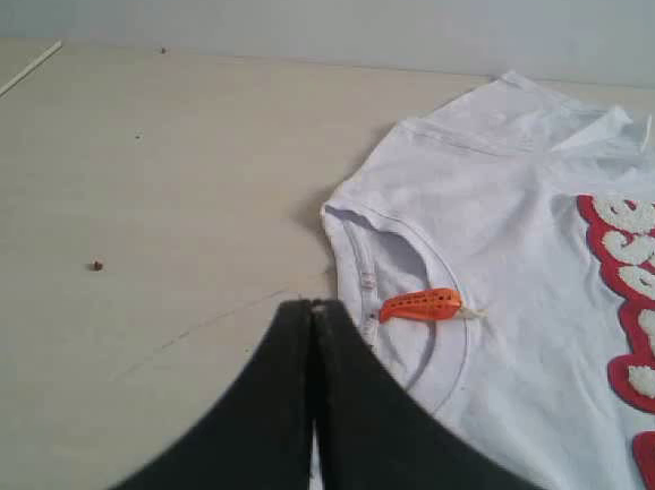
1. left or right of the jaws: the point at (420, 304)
Right.
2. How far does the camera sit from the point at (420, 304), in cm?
Approx. 33.6 centimetres.
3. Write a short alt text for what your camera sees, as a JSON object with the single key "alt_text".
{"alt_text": "A white garment with red and white lettering lies on a pale tabletop, with a small orange object resting on it."}
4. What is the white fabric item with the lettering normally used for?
Wearing as clothing
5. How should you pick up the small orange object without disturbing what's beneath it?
Grip it gently around its body and lift it straight up so that you don't pinch or drag the fabric.
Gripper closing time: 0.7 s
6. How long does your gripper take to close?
My gripper takes 0.7 s to close.
